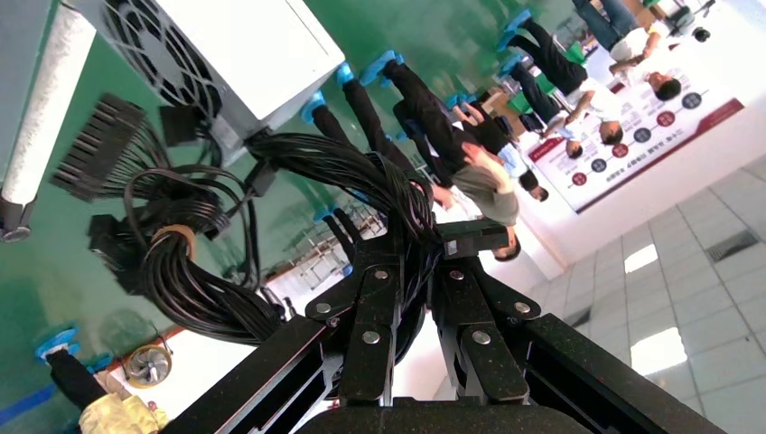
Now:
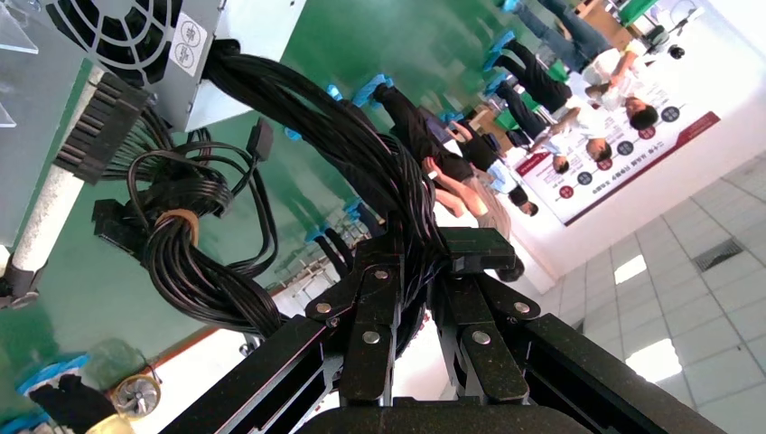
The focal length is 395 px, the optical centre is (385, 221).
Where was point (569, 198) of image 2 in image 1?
[582, 185]
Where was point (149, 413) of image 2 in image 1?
[160, 382]
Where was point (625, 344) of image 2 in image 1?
[631, 333]
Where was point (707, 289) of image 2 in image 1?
[719, 280]
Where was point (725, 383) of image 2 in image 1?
[731, 373]
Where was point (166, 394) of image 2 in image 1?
[176, 364]
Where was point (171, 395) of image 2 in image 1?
[180, 366]
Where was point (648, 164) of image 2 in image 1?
[665, 152]
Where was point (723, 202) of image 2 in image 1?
[741, 193]
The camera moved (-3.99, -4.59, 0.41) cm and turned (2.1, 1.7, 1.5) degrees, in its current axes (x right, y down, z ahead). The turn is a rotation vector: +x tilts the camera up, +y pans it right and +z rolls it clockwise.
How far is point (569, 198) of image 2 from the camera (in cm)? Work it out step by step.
In image 1: (582, 185)
Lens distortion: small
Corrected for the turn = (582, 185) rotated by (-2.1, -1.7, -1.5) degrees = (566, 195)
Shift in x = 566 − 569 = -3 px, too small to triangulate
Estimated depth ≈ 624.5 cm
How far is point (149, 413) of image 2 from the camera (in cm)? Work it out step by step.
In image 1: (160, 382)
Lens distortion: small
Corrected for the turn = (160, 382) rotated by (-2.1, -1.7, -1.5) degrees = (145, 408)
Shift in y = 408 − 413 = -5 px, too small to triangulate
Estimated depth ≈ 375.2 cm
